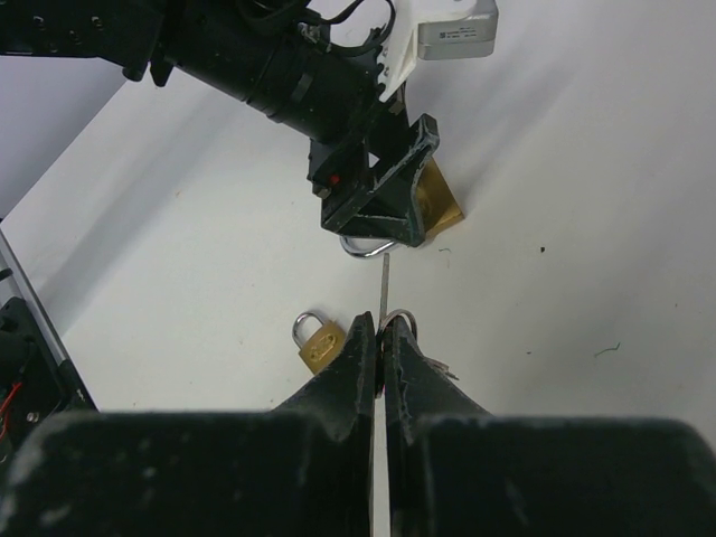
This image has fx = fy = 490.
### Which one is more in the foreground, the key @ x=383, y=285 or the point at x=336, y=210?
the point at x=336, y=210

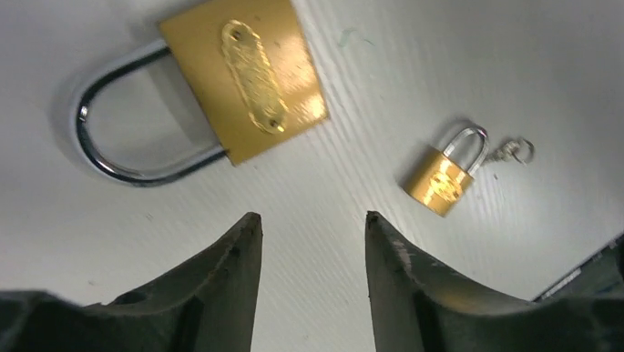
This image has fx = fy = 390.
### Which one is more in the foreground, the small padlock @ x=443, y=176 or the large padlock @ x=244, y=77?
the large padlock

